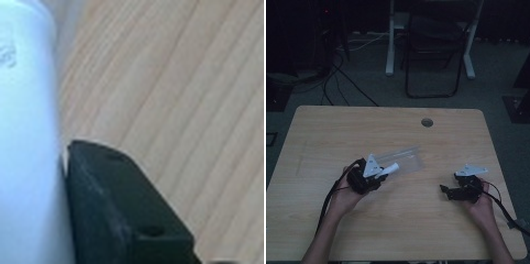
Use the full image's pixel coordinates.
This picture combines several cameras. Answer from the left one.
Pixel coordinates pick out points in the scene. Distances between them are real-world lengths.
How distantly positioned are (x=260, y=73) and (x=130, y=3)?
0.057m

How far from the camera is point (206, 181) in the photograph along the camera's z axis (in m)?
0.202

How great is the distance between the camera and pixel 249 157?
20.9cm

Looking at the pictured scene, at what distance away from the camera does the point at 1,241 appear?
0.091 m

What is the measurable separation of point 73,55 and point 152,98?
0.035 m

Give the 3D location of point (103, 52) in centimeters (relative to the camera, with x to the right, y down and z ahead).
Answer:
(-1.2, -3.0, 23.3)

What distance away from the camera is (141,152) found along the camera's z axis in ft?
0.680

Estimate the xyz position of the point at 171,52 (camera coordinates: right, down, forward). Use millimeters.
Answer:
(13, -29, 234)

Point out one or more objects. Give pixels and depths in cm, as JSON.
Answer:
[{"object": "white tube", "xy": [6, 160], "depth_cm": 10.4}]

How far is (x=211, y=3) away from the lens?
251 mm

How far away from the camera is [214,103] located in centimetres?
22.1

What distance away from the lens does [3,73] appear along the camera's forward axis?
0.414ft

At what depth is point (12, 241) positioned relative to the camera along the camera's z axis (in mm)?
92
